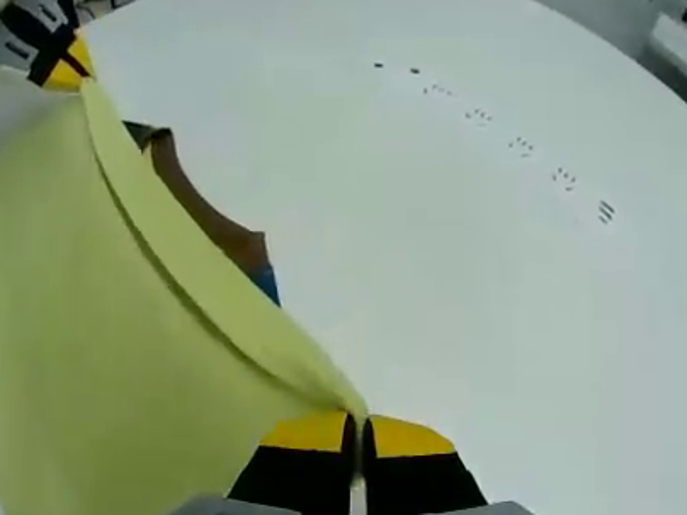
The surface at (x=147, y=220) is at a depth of 6.8 inches.
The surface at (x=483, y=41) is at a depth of 13.9 inches.
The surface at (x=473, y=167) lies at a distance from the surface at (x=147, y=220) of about 8.1 inches.
